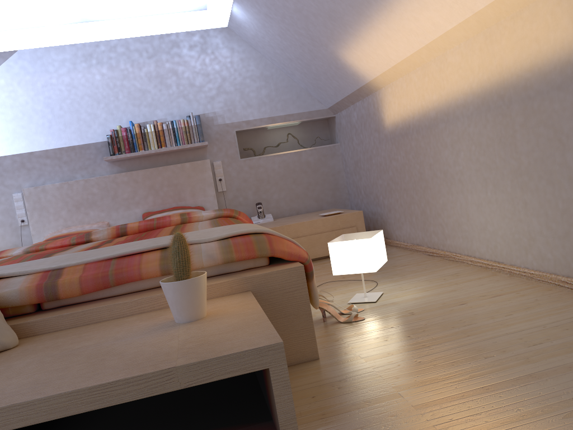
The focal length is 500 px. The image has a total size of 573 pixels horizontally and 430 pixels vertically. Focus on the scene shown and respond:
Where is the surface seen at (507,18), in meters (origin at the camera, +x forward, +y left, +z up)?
(2.27, -1.01, 0.90)

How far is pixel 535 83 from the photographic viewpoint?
2.17 metres

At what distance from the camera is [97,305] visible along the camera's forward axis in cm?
172

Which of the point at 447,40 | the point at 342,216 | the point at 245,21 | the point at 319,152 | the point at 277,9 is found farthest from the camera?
the point at 319,152

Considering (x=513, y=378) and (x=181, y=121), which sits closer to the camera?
(x=513, y=378)

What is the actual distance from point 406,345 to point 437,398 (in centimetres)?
45

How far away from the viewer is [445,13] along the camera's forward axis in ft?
8.26

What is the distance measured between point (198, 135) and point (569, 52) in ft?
10.5

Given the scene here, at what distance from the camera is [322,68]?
413cm

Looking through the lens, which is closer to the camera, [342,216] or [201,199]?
[342,216]

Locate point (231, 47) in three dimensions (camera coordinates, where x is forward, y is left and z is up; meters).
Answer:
(4.73, 0.52, 1.59)

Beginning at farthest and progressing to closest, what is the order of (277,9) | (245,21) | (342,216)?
(245,21), (342,216), (277,9)

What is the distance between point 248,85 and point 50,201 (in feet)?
6.86

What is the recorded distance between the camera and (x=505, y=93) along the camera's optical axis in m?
2.37

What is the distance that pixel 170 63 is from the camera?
15.2 feet

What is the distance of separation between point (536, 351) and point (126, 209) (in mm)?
3717

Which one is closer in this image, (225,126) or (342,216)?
(342,216)

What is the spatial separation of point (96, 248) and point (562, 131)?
222 centimetres

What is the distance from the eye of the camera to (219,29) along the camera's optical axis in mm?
4705

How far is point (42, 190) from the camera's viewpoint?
4362 millimetres

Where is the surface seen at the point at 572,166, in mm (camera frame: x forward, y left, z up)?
(2044, -1177, 202)

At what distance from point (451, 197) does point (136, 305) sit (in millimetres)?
2059

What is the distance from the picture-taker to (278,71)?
4829 mm
